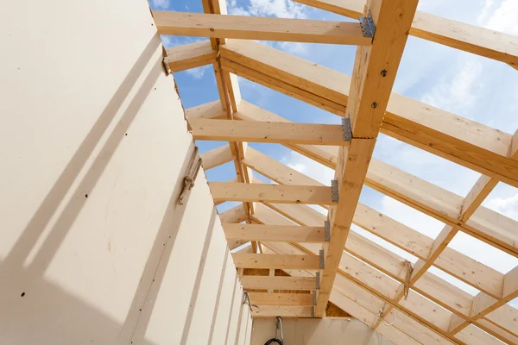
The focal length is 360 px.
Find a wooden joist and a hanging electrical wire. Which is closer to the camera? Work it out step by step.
Wooden joist: at (258, 28), depth ≈ 192.2 cm
Hanging electrical wire: at (408, 275), depth ≈ 396.9 cm
Compare the depths: 192.2 < 396.9
Closer: wooden joist
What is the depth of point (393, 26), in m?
1.756
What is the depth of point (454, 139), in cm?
220.9
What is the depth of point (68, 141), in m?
1.218
